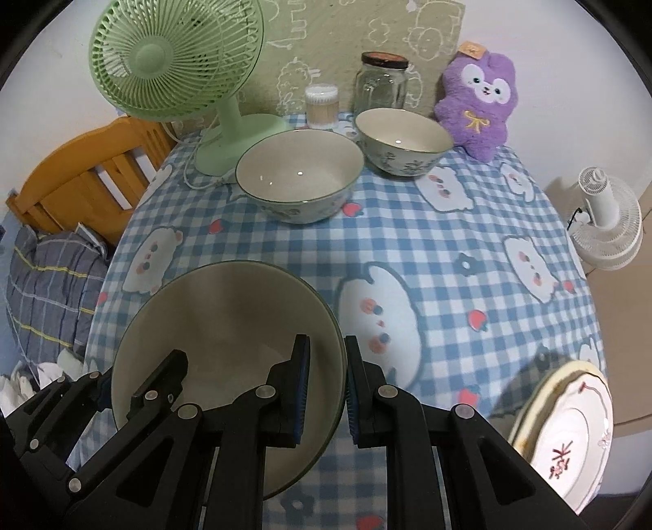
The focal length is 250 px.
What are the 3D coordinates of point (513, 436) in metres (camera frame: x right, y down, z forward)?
(0.183, 0.151, 0.155)

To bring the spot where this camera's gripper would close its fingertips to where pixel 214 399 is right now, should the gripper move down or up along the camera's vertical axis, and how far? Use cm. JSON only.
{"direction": "down", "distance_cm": 3.7}

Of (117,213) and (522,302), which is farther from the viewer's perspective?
(117,213)

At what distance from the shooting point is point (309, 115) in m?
0.355

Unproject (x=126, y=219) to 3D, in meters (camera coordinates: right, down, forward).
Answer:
(-0.611, -0.186, 0.585)

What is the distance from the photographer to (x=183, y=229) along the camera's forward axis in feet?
0.904

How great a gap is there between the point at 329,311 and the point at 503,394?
20.7 centimetres

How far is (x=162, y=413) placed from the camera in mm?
79

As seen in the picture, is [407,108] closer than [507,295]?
No

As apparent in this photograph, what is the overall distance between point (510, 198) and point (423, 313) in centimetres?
26.6

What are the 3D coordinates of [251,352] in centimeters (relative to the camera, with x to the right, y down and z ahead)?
(-4.4, 4.4, 14.3)

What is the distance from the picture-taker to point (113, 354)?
0.650ft

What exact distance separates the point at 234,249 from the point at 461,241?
0.257m

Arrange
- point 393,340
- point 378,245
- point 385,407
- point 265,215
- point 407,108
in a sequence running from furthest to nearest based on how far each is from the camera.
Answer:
point 407,108, point 265,215, point 378,245, point 393,340, point 385,407

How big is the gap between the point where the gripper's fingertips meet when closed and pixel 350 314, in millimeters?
96

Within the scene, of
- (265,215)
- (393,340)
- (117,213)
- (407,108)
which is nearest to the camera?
(393,340)

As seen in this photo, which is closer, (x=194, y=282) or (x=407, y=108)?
(x=194, y=282)

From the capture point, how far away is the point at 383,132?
29.7cm

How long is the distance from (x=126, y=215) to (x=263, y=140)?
2.047 ft

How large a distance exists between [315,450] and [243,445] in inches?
1.57

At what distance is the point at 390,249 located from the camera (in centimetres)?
25.5

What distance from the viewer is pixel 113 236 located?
2.077 ft

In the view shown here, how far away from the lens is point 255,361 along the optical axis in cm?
14.2

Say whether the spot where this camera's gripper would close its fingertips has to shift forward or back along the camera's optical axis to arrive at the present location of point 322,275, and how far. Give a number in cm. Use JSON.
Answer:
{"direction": "forward", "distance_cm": 11.3}

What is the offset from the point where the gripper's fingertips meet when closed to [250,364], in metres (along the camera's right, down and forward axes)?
(-0.046, 0.015, 0.013)

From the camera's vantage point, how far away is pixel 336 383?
0.318ft

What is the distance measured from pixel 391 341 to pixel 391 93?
340mm
